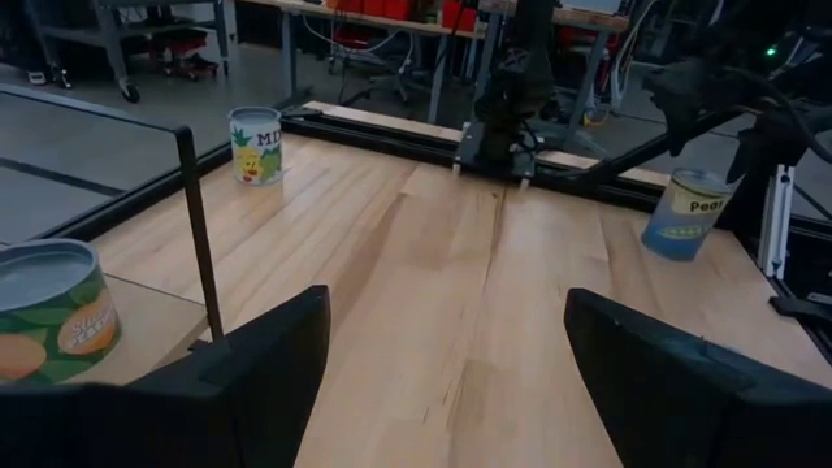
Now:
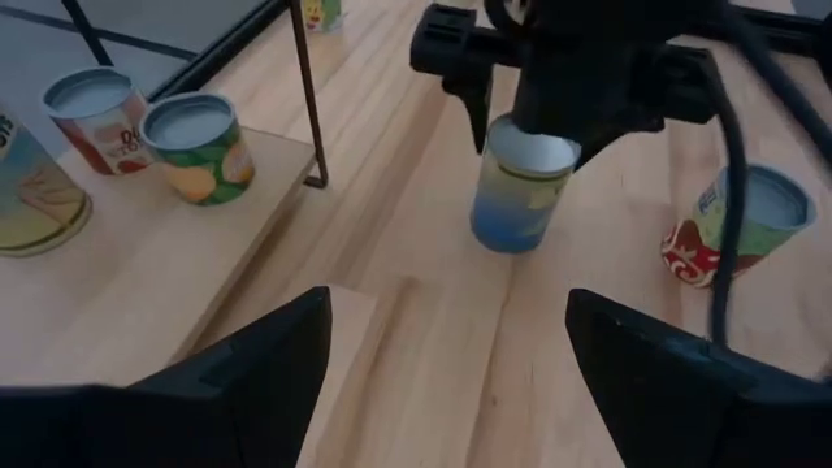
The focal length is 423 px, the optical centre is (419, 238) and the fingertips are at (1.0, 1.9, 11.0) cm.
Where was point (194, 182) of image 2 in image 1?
[11, 355]
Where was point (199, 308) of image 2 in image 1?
out of view
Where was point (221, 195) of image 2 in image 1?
[53, 372]
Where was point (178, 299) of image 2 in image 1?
out of view
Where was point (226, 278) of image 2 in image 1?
out of view
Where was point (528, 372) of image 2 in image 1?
out of view
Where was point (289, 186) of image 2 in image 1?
[169, 349]
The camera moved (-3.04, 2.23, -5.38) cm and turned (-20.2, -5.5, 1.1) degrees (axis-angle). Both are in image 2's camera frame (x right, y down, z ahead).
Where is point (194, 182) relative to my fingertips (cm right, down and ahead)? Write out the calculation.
In image 1: (11, 355)
Lens distortion: small
With the camera's turn undone = (11, 355) rotated by (20.2, 5.5, -1.1) degrees = (95, 206)
Disparity in x = 95 - 194 = -99 px
Pixels from centre = 95 - 419 = -324 px
Depth = (focal length · move right - pixels from centre · move ahead) / disparity = (423 · (-3.04) - (-324) · (-5.38)) / (-99) = (-1285.92 - 1743.12) / (-99) = -3029.04 / (-99) = 30.6 cm
Right of the camera = (x - centre x) · depth / focal length = (194 - 419) · 30.6 / 423 = -16.3 cm
Down from the camera = (y - centre y) · depth / focal length = (182 - 238) · 30.6 / 423 = -4.1 cm
From the fingertips = (right, down, depth) - fingertips = (-16.3, -4.1, 30.6) - (1.0, 1.9, 11.0) = (-17.3, -6.0, 19.6) cm
If I closed now, would that point be between the fingertips? no
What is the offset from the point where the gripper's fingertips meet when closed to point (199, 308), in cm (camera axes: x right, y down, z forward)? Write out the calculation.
In image 1: out of view, so can't triangulate
Depth ≈ 27.5 cm
Right of the camera = (x - centre x) · depth / focal length = (199 - 419) · 27.5 / 423 = -14.3 cm
Down from the camera = (y - centre y) · depth / focal length = (308 - 238) · 27.5 / 423 = 4.6 cm
From the fingertips = (right, down, depth) - fingertips = (-14.3, 4.6, 27.5) - (1.0, 1.9, 11.0) = (-15.3, 2.7, 16.5) cm
If I closed now, would that point be between the fingertips? no
